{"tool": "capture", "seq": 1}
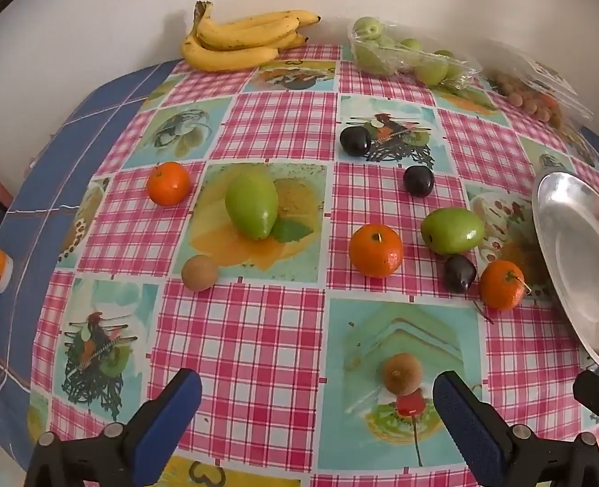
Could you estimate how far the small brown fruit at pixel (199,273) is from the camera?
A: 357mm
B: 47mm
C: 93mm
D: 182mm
D: 182mm
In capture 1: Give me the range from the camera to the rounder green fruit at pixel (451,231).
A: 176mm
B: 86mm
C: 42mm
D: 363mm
A: 176mm
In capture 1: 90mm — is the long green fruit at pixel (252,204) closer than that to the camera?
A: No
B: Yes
A: No
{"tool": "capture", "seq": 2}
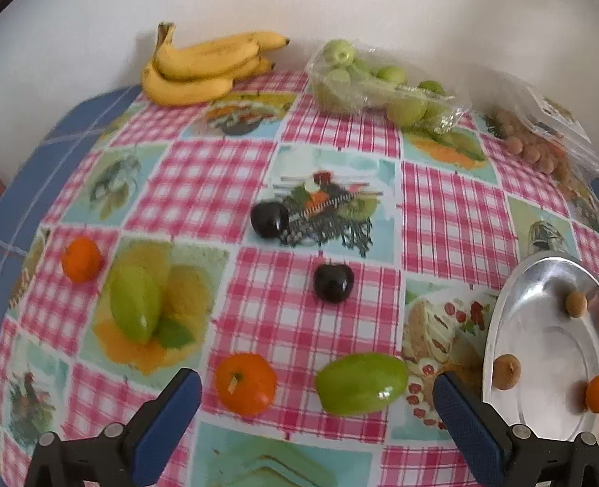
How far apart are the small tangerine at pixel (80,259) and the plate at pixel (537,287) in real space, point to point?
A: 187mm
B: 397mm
B: 397mm
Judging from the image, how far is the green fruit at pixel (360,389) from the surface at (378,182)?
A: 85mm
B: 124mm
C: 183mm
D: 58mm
C: 183mm
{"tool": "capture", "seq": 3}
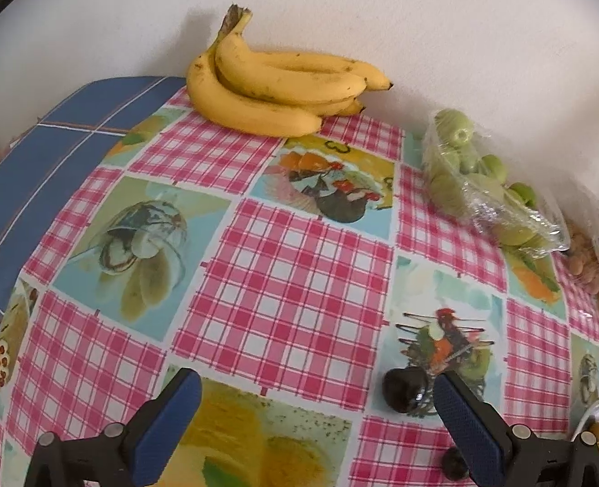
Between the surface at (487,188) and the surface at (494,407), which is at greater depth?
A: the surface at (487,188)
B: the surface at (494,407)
A: the surface at (487,188)
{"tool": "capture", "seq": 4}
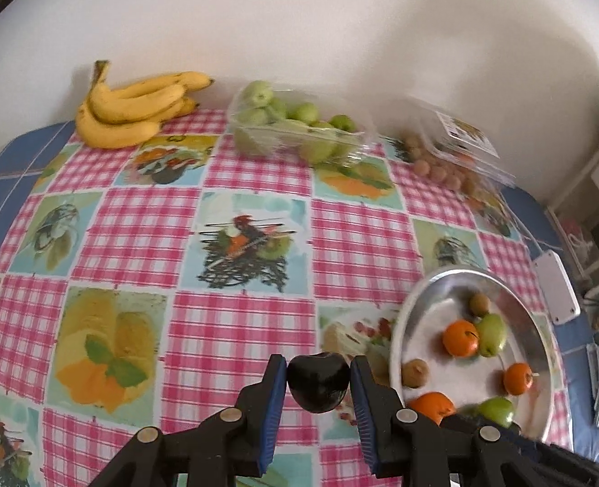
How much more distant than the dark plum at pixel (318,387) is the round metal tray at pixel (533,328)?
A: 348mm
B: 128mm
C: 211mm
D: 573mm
B: 128mm
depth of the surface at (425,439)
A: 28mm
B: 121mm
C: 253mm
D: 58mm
D: 58mm
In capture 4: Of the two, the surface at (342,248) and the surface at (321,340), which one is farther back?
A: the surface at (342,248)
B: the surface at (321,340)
A: the surface at (342,248)
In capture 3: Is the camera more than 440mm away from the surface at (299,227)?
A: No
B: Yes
A: No
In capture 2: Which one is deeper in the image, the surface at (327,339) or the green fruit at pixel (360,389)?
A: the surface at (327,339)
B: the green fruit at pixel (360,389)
A: the surface at (327,339)
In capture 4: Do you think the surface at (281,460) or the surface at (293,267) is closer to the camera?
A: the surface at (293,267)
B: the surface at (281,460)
B: the surface at (281,460)
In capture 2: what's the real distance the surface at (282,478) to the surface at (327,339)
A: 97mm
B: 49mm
A: 97mm
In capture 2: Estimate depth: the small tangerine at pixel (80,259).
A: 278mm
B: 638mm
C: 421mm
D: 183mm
D: 183mm
